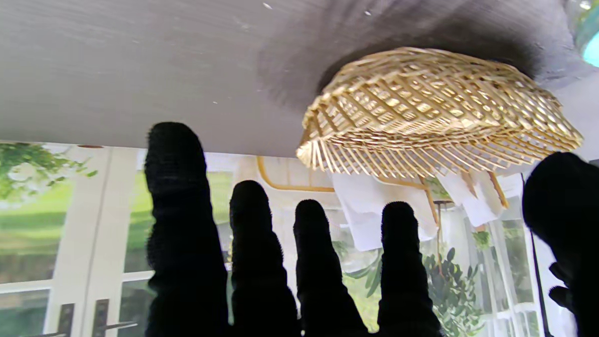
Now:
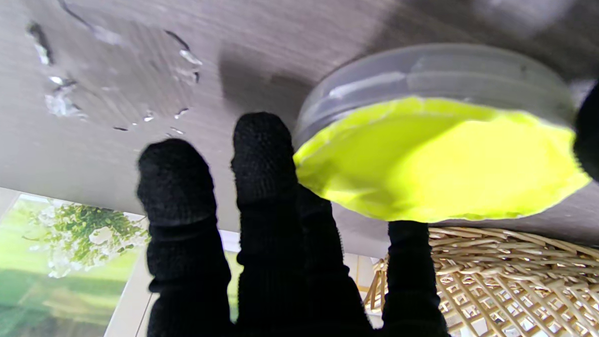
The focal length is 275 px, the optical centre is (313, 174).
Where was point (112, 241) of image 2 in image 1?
[38, 176]
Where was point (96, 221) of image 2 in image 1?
[12, 158]
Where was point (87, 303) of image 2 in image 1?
[27, 238]
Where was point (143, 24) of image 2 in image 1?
out of view
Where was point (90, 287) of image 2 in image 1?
[26, 223]
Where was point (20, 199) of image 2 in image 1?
out of view
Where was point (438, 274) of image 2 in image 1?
[349, 89]
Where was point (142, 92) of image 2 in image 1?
out of view
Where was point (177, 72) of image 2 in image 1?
out of view
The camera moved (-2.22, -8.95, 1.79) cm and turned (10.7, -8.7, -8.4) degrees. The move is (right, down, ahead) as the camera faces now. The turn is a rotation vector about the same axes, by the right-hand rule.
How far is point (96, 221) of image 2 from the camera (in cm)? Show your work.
Same point in image 1: (12, 158)
Lens distortion: too large to triangulate
Depth: about 47.9 cm
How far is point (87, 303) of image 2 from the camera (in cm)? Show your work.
Same point in image 1: (27, 238)
Lens distortion: too large to triangulate
Depth: about 43.6 cm
